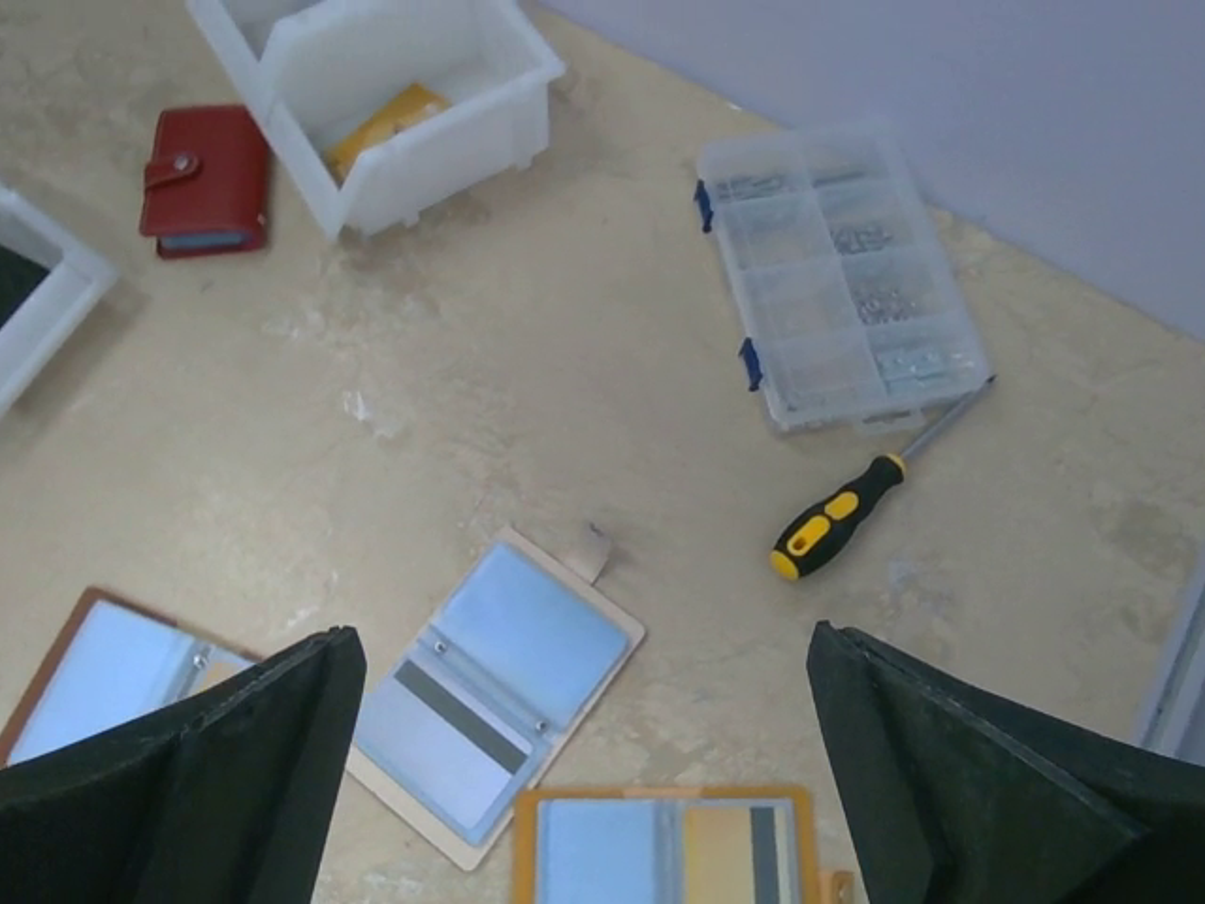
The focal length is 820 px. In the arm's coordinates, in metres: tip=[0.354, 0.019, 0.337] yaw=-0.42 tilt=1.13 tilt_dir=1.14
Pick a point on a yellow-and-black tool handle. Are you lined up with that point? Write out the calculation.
Yellow-and-black tool handle: at (819, 532)
Spot straight below the gripper: (579, 692)
Offset right in the image ≈ 0.136 m
Offset up in the image ≈ 0.087 m
Image right, in the arm's axes = (cos(yaw), sin(yaw)) = (cos(-0.42), sin(-0.42)) = (0.913, -0.408)
Image up, in the arm's axes = (-sin(yaw), cos(yaw)) = (0.408, 0.913)
Move = offset right × image right + offset up × image up = 0.136 × (0.913, -0.408) + 0.087 × (0.408, 0.913) = (0.160, 0.024) m
Target = tip + move = (0.354, 0.019) + (0.160, 0.024) = (0.514, 0.043) m
Distance to move = √(0.160² + 0.024²) = 0.162 m
Lined up (within 0.02 m)? 0.162 ≥ 0.02, so no
